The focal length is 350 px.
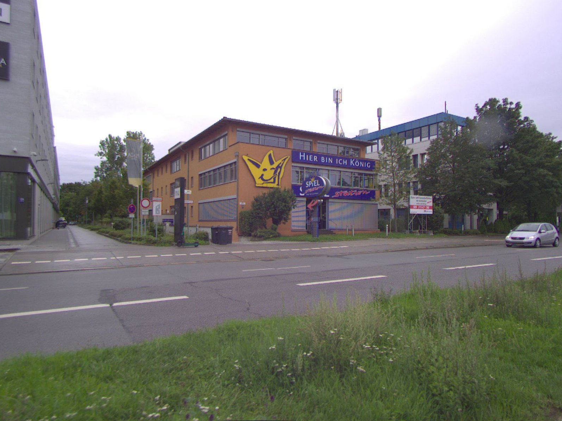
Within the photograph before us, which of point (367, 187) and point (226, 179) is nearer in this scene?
point (226, 179)

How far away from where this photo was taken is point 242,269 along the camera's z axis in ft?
36.5

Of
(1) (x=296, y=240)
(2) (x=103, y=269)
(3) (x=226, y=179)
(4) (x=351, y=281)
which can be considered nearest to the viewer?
(4) (x=351, y=281)

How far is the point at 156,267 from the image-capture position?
37.7 feet

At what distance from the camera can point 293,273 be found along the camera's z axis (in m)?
10.3

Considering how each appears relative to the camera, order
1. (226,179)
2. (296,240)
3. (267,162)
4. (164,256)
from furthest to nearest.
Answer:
(226,179)
(267,162)
(296,240)
(164,256)

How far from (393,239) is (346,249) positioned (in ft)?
24.2

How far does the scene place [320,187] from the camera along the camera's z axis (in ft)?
79.6

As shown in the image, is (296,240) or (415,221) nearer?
(296,240)

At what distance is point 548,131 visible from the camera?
39.0 m

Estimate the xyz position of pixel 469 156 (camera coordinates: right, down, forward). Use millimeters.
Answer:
(19491, -5404, 37068)

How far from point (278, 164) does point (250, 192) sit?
375cm

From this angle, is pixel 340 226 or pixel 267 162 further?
pixel 340 226

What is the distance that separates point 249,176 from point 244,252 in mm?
14708

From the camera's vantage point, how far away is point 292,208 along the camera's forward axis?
32870 millimetres

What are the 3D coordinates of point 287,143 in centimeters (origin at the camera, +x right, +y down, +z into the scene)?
(66, -648, 3508)

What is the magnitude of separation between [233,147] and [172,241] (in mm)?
13947

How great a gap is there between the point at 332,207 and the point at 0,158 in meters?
27.1

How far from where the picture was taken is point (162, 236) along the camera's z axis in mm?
19312

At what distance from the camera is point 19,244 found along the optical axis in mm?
17434

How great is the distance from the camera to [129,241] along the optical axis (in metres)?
20.9

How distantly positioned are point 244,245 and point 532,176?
3039 centimetres

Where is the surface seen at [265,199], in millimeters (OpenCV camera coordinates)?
(-1250, -879, 27716)
